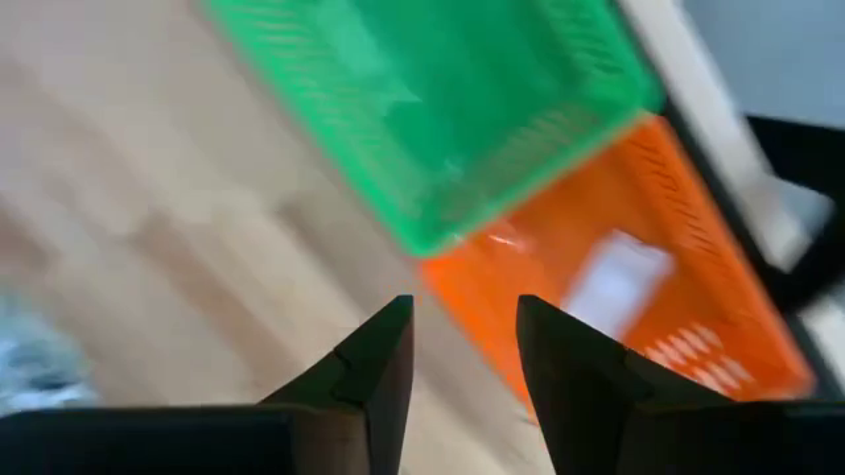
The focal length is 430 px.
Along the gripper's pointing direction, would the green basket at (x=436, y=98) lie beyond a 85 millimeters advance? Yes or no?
Yes.
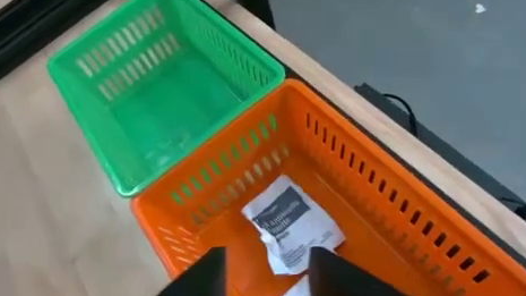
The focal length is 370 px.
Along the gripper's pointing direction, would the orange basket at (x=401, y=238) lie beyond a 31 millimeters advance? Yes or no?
Yes.
